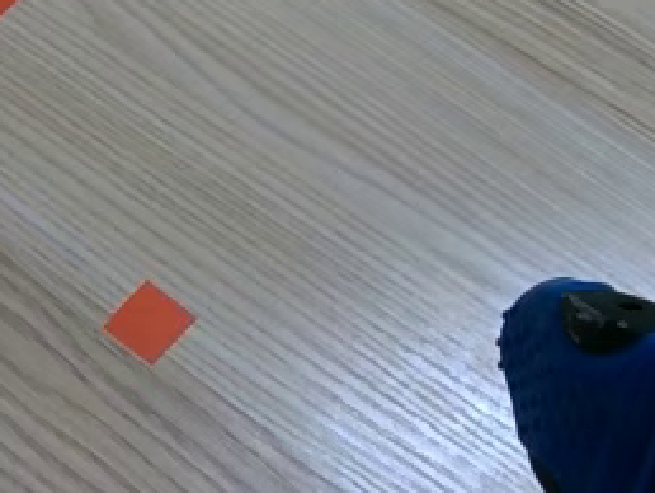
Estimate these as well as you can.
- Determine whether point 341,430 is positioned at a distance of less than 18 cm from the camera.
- no
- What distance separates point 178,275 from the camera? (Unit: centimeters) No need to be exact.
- 30 cm
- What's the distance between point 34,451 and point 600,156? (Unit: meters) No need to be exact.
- 0.21 m
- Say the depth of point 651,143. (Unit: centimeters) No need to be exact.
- 36 cm
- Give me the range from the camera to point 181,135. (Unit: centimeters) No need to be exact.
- 32 cm
